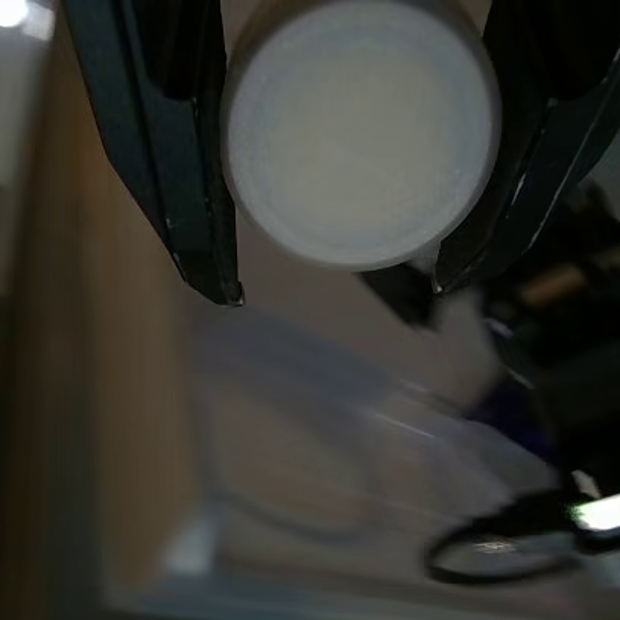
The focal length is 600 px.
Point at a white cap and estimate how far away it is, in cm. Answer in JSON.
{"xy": [360, 131], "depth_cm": 7.8}
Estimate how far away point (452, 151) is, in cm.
7.8
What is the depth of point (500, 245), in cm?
9.2
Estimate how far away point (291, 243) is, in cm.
8.8
